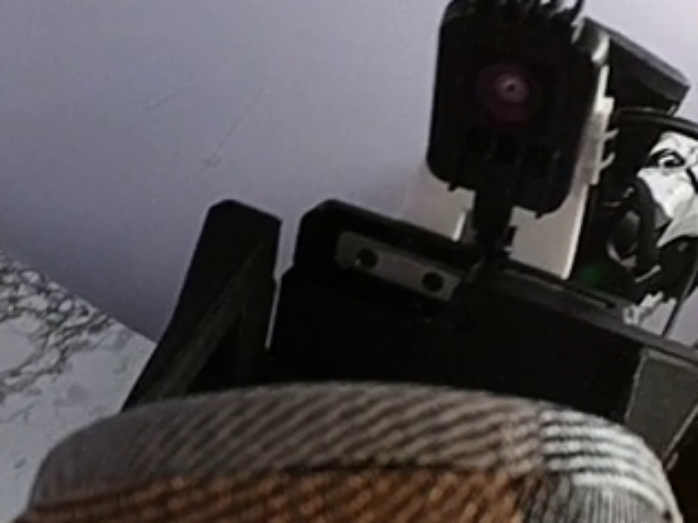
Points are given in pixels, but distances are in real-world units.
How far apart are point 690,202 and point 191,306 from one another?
0.35m

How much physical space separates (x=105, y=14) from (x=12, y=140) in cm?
17.6

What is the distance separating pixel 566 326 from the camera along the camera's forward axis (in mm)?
185

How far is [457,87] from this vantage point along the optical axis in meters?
0.16

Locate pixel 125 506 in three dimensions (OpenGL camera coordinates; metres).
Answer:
(-0.014, -0.016, -0.045)

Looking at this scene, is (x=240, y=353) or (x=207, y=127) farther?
(x=207, y=127)

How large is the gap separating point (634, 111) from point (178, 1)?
0.57 metres

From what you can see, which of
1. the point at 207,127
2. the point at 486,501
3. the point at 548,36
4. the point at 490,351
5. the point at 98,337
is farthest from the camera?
the point at 207,127

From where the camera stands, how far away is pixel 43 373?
0.60 metres

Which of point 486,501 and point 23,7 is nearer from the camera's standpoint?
point 486,501

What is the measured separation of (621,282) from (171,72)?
21.72 inches

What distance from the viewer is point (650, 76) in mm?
236

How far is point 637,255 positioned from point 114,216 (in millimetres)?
601

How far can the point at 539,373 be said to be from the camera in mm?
191

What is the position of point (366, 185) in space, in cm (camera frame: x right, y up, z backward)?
(1.8, 7.7, -75.1)

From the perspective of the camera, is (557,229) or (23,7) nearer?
(557,229)

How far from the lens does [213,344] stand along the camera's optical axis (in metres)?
0.18

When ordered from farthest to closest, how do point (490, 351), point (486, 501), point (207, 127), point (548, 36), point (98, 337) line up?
point (207, 127)
point (98, 337)
point (490, 351)
point (548, 36)
point (486, 501)

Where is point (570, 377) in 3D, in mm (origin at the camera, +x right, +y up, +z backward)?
(58, -30, -188)

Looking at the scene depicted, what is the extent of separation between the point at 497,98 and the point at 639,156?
0.11m

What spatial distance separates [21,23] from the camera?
28.28 inches

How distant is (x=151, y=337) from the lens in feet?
2.67

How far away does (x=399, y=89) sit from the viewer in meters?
0.72
